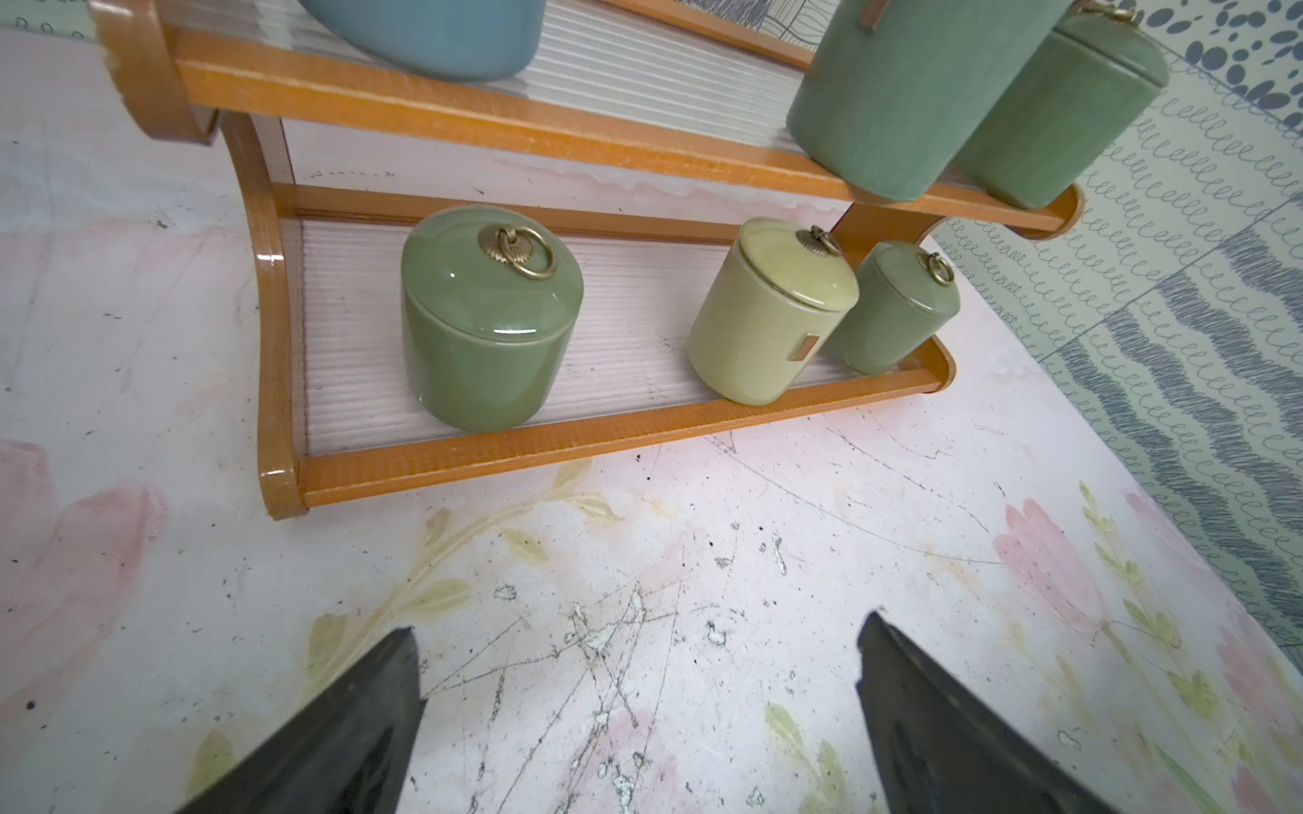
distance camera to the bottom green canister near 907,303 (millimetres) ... 325
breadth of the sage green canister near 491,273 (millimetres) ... 68
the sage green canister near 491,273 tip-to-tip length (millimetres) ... 96
